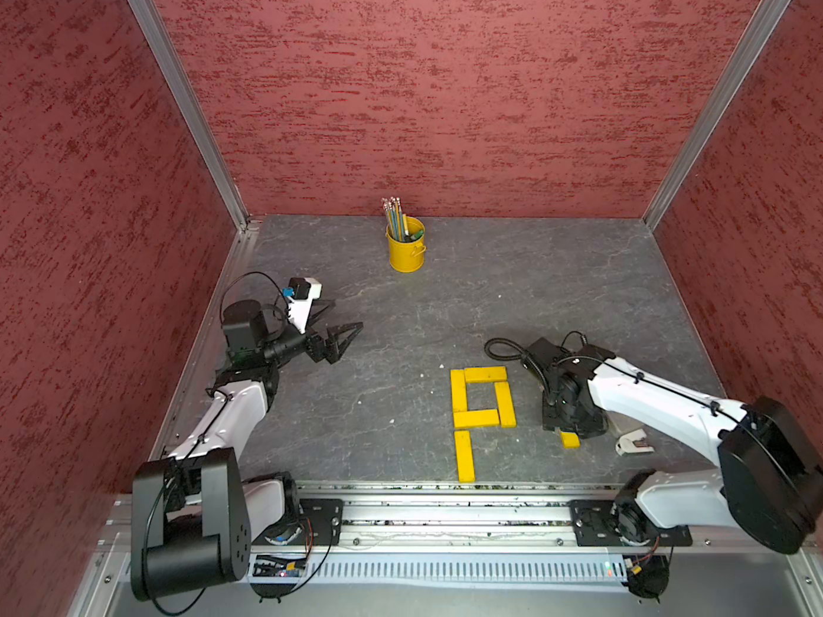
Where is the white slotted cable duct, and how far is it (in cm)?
(258, 566), 73.7 cm
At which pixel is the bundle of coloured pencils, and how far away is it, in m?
(395, 219), 1.039 m
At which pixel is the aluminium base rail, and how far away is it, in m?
(507, 527), 0.765 m
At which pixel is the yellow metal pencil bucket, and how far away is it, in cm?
(405, 256), 105.9 cm
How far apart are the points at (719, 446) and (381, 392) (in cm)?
62.7
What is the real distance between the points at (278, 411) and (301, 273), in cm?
36.0
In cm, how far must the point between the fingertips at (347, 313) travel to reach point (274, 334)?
14.3
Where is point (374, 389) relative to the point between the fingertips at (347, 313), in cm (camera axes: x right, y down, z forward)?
4.2, 17.4, 8.7
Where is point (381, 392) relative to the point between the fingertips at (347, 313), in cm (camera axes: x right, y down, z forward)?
5.7, 17.9, 8.7
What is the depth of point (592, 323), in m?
1.020
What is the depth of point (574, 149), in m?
1.082
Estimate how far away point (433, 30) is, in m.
0.855
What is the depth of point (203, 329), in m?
1.061
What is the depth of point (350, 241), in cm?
119.0
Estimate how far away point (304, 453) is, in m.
0.830
